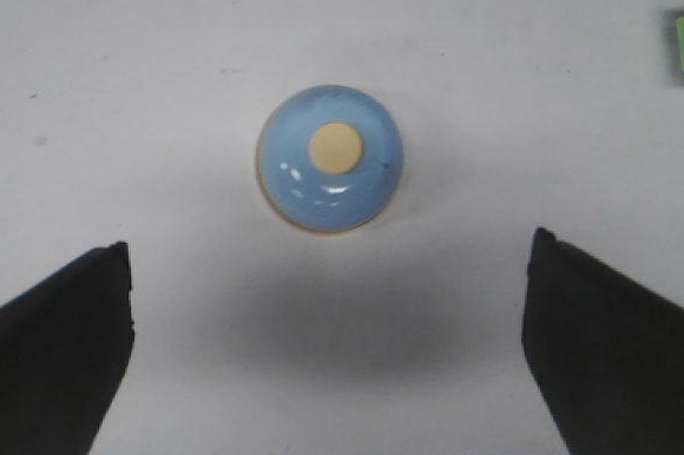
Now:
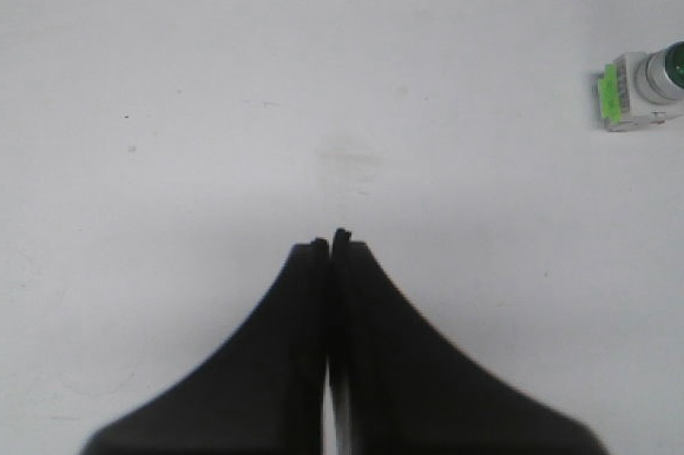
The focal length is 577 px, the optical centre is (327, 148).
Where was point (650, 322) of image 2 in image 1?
out of view
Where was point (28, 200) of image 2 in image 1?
out of view
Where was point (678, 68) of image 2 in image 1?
out of view
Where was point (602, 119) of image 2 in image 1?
[681, 73]
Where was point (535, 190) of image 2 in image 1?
[594, 173]
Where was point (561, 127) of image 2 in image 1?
[627, 86]
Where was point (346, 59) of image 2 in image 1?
[330, 5]
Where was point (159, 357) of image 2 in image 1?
hidden
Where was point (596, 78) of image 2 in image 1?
[673, 17]
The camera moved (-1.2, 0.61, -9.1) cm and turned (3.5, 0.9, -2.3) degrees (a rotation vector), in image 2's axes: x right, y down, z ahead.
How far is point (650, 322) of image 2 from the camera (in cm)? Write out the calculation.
In image 1: out of view, so can't triangulate
Estimated depth ≈ 33.9 cm
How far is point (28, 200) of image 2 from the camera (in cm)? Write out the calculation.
In image 1: out of view, so can't triangulate
Estimated depth ≈ 32.5 cm
